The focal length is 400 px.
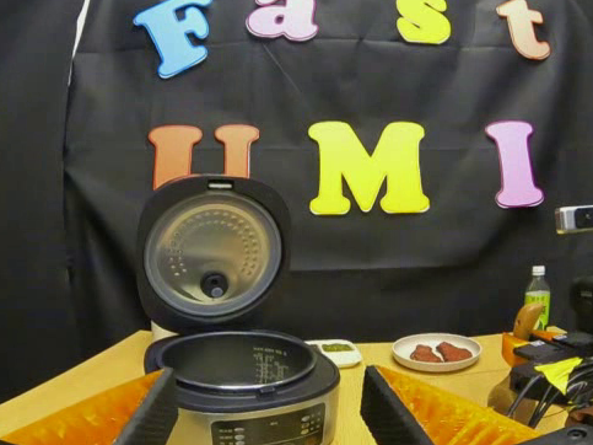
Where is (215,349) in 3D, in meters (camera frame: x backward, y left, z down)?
(-0.526, 0.114, 0.208)

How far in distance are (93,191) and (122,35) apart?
23.52 inches

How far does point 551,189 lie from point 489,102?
368mm

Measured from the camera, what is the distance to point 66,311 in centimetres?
99.0

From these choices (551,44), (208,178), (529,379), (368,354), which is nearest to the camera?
(529,379)

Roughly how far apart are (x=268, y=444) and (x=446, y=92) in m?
1.145

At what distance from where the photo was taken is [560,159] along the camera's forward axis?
3.377ft

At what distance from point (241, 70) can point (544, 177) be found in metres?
1.009

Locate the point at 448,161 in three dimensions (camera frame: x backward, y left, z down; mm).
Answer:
(-1092, -455, -201)

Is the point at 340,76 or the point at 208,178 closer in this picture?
the point at 208,178

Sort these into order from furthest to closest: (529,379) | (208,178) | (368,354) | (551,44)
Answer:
(551,44)
(368,354)
(208,178)
(529,379)

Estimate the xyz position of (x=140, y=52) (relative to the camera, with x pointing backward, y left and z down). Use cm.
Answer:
(-106.9, 49.5, -61.4)

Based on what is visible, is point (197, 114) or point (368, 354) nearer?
point (368, 354)

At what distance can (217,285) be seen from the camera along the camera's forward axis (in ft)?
1.816

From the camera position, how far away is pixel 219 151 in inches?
43.03

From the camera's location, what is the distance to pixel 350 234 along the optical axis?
109.7 cm

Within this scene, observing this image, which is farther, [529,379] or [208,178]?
[208,178]

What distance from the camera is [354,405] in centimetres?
58.1

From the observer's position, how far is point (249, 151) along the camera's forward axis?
110.2 centimetres

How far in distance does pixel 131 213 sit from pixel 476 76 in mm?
1156

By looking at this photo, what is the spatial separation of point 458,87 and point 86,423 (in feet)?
4.165

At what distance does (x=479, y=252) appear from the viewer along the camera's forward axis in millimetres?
1062

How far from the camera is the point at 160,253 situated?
0.511 m
